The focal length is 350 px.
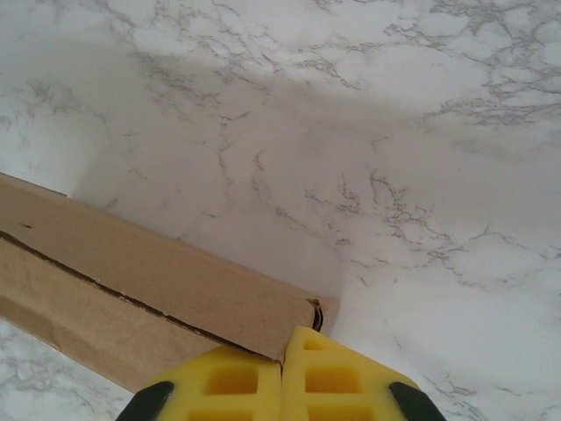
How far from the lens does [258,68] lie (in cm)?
32.7

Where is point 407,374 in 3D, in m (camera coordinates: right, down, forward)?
(0.091, 0.115, 0.245)

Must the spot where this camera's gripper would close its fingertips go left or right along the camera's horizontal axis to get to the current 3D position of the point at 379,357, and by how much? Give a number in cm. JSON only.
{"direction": "right", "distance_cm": 7.2}

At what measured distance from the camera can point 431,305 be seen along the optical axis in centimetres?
25.0

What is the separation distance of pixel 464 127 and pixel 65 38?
1.439 ft

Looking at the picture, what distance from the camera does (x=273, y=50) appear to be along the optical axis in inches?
12.91

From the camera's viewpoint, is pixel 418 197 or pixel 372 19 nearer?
pixel 418 197

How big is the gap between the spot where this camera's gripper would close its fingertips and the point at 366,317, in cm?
18.3

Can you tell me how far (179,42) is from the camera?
0.357 metres

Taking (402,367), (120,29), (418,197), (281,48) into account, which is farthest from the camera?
(120,29)

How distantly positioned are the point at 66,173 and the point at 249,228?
0.699ft

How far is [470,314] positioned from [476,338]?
0.055ft

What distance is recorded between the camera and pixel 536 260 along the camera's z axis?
0.241 meters

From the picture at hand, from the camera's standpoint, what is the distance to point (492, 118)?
267 mm

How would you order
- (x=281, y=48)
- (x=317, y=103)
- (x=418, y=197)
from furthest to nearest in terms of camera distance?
1. (x=281, y=48)
2. (x=317, y=103)
3. (x=418, y=197)

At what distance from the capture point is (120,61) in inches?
14.61

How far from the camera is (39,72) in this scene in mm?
398

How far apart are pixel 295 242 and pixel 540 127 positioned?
0.205 meters

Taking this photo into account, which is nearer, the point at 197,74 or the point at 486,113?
the point at 486,113

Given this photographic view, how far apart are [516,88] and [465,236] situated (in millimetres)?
126

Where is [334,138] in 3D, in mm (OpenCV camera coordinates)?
(46, -64, 295)

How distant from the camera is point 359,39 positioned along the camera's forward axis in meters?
0.308

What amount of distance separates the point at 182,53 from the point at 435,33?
241 millimetres

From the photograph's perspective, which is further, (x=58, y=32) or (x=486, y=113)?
(x=58, y=32)

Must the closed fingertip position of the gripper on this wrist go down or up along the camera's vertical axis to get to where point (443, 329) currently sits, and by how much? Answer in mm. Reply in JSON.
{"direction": "down", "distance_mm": 47}

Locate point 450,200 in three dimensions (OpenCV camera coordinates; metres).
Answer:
(0.130, -0.010, 0.262)

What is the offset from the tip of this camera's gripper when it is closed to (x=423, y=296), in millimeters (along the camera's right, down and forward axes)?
(105, 25, 160)
